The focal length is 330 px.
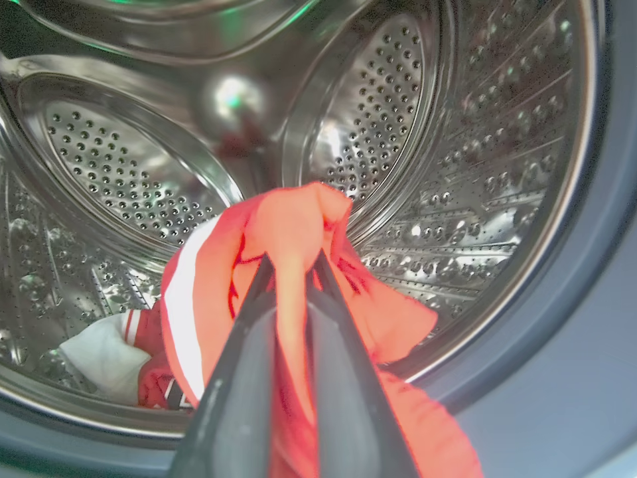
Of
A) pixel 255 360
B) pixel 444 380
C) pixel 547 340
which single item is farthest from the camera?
pixel 444 380

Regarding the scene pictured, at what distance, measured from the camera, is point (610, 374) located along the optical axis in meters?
0.137

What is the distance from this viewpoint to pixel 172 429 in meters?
0.218

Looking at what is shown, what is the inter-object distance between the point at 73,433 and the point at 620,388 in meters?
0.272

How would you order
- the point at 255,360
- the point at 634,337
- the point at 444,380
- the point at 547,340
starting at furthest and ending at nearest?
1. the point at 444,380
2. the point at 547,340
3. the point at 634,337
4. the point at 255,360

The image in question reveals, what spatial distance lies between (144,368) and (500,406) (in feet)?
0.821

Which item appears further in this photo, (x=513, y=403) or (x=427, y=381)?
(x=427, y=381)

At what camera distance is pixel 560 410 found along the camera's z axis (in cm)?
15.3

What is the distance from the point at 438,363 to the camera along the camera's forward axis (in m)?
0.222

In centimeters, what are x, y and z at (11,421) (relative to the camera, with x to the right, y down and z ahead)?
(-15.8, 9.5, 15.5)

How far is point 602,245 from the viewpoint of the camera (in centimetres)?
14.2

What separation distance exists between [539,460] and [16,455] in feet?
0.822

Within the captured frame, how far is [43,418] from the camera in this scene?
17.0 centimetres

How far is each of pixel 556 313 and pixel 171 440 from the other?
23.7 cm

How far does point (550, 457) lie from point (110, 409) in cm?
24.7

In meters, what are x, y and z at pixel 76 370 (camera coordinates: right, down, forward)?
(-0.166, 0.091, 0.213)

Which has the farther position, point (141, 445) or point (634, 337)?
point (141, 445)

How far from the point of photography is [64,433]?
174mm

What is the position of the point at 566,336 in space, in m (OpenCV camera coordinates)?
(0.116, 0.045, 0.156)

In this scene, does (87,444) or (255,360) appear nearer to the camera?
(255,360)

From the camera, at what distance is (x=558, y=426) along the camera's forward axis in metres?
0.152

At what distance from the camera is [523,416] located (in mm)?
166

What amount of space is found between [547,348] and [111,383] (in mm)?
272
